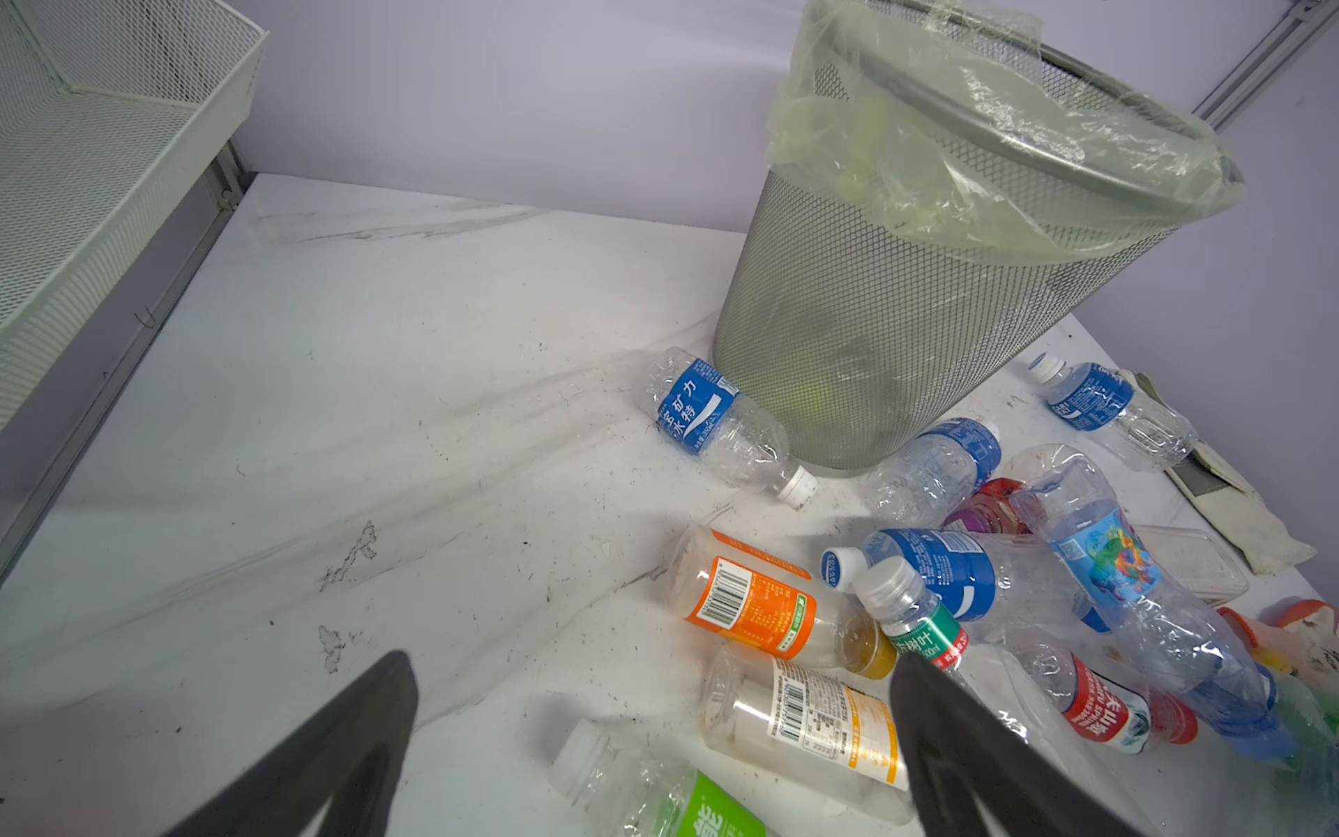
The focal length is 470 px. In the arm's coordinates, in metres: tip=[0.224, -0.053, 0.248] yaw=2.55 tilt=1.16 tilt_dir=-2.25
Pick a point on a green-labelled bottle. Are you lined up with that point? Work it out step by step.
Green-labelled bottle: at (674, 804)
Going straight down, the gripper lands at: (571, 774)
Error right in the picture ≈ 0.053 m
Error up in the picture ≈ -0.013 m
Picture right, in the arm's axes = (cos(yaw), sin(yaw)) = (cos(2.55), sin(2.55)) = (-0.830, 0.558)
Picture up, in the arm's axes = (-sin(yaw), cos(yaw)) = (-0.558, -0.830)
Move = error right × picture right + error up × picture up = 0.053 × (-0.830, 0.558) + (-0.013) × (-0.558, -0.830) = (-0.037, 0.040) m
Target = tip + move = (0.224, -0.053) + (-0.037, 0.040) = (0.187, -0.013) m
Distance to move = √((-0.037)² + 0.040²) = 0.054 m
Lined up (within 0.02 m)? 0.054 ≥ 0.02, so no
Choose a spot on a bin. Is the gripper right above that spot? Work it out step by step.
Bin: at (905, 326)
Going straight down, the gripper lands at: (571, 774)
Error right in the picture ≈ 0.178 m
Error up in the picture ≈ 0.208 m
Picture right, in the arm's axes = (cos(yaw), sin(yaw)) = (cos(2.55), sin(2.55)) = (-0.830, 0.558)
Picture up, in the arm's axes = (-sin(yaw), cos(yaw)) = (-0.558, -0.830)
Move = error right × picture right + error up × picture up = 0.178 × (-0.830, 0.558) + 0.208 × (-0.558, -0.830) = (-0.264, -0.073) m
Target = tip + move = (0.224, -0.053) + (-0.264, -0.073) = (-0.040, -0.126) m
Distance to move = √((-0.264)² + (-0.073)²) = 0.274 m
Lined up (within 0.02 m)? 0.274 ≥ 0.02, so no
